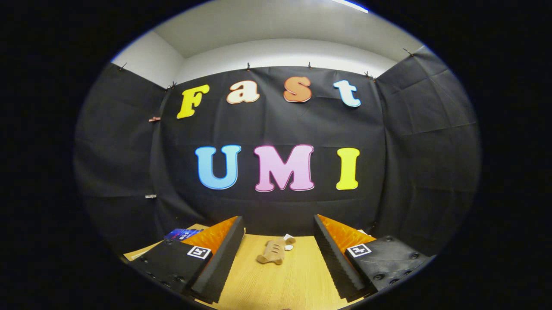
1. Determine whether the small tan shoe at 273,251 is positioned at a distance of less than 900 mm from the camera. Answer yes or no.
Yes.
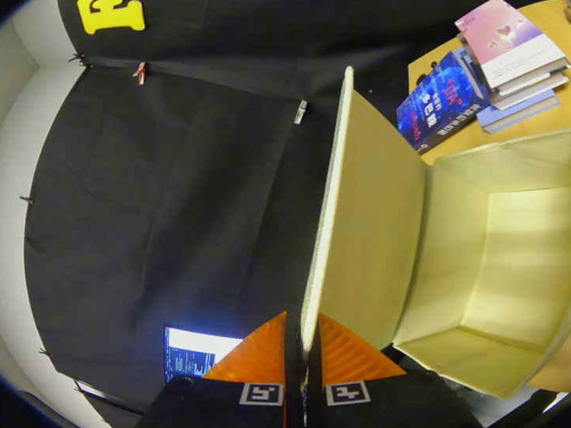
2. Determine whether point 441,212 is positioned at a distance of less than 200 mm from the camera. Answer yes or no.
No.
